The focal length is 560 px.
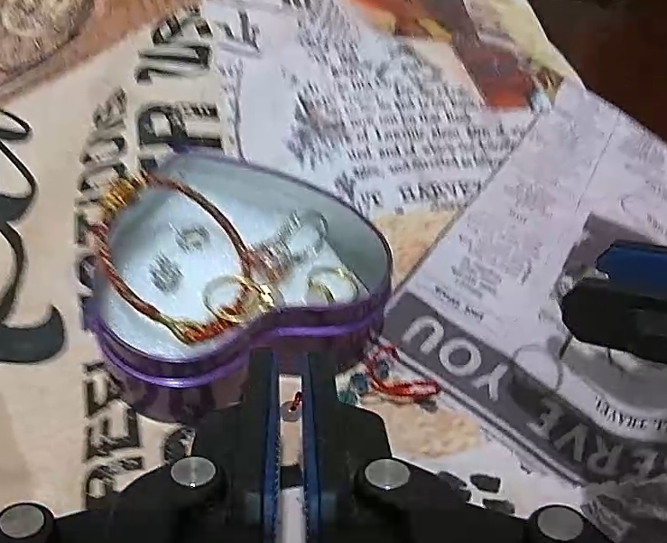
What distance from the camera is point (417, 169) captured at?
266mm

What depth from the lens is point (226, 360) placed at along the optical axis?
15.9 centimetres

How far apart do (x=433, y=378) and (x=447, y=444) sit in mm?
27

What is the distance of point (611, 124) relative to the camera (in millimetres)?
321

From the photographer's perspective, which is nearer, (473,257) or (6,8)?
(473,257)

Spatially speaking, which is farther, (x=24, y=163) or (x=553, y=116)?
(x=553, y=116)

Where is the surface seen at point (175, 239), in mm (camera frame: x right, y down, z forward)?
(-54, -10, 185)

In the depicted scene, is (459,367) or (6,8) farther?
(6,8)

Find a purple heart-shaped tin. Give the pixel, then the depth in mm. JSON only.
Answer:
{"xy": [203, 357], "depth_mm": 154}

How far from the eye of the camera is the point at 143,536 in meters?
0.066

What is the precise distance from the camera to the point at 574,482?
17.0 cm

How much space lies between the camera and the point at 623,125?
0.322 m

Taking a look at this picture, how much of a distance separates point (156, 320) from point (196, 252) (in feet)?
0.106

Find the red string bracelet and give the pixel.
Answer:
(397, 386)

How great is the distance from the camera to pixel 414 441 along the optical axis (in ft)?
0.579

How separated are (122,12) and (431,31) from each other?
310mm

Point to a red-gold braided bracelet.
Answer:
(149, 289)

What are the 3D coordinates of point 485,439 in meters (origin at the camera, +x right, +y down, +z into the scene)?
(0.052, 0.058, 0.180)

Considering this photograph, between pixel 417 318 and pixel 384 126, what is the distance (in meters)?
0.113

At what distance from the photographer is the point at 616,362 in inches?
8.07
